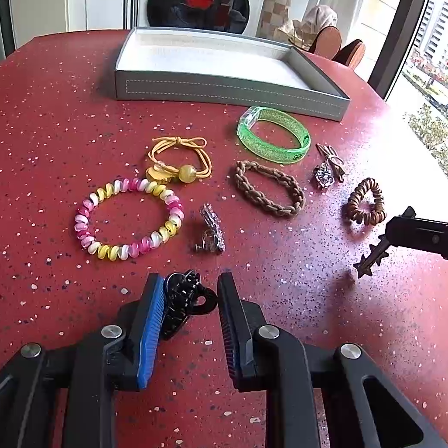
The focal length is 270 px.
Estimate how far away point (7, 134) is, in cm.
22.3
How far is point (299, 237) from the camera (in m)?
0.184
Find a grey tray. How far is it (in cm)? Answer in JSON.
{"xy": [162, 63], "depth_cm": 33.6}
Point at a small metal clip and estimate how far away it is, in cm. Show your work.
Position in the image: (213, 239)
Edge pixels: (209, 252), (213, 211)
Apparent span = √((213 - 209)² + (252 - 211)²) = 41 px
Actual span ≈ 2.6 cm
Distance = focal length × actual span / apparent span = 270 × 2.6 / 41 = 17.1 cm
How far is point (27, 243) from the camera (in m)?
0.156
